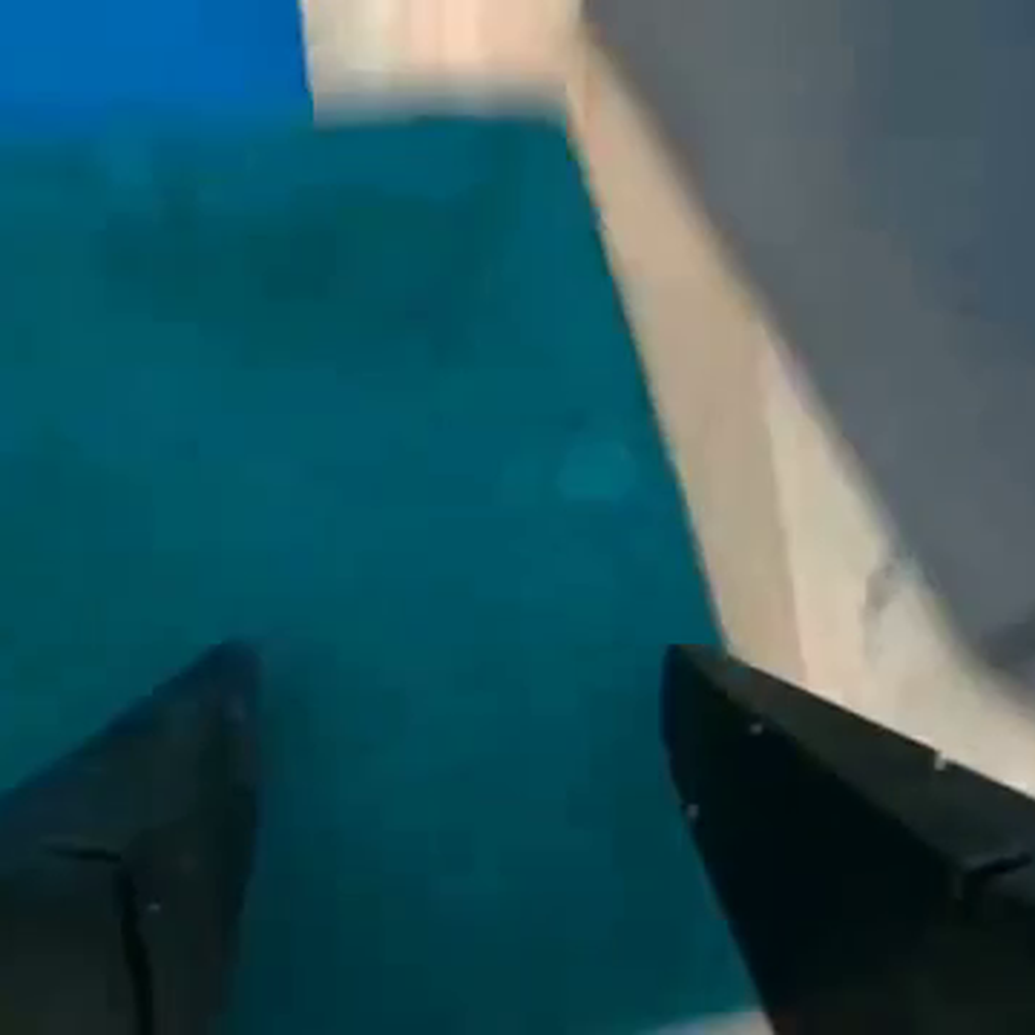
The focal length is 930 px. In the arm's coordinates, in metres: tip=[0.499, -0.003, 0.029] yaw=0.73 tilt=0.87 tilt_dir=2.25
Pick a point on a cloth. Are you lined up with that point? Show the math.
Cloth: pixel (182, 432)
Spot straight below the gripper: (478, 680)
Error right in the picture ≈ -0.035 m
Error up in the picture ≈ 0.025 m
Picture right, in the arm's axes = (cos(yaw), sin(yaw)) = (cos(0.73), sin(0.73)) = (0.745, 0.667)
Picture up, in the arm's axes = (-sin(yaw), cos(yaw)) = (-0.667, 0.745)
Move = error right × picture right + error up × picture up = -0.035 × (0.745, 0.667) + 0.025 × (-0.667, 0.745) = (-0.043, -0.005) m
Target = tip + move = (0.499, -0.003) + (-0.043, -0.005) = (0.456, -0.008) m
Length of the move = √((-0.043)² + (-0.005)²) = 0.043 m
Lined up (within 0.02 m)? 0.043 ≥ 0.02, so no
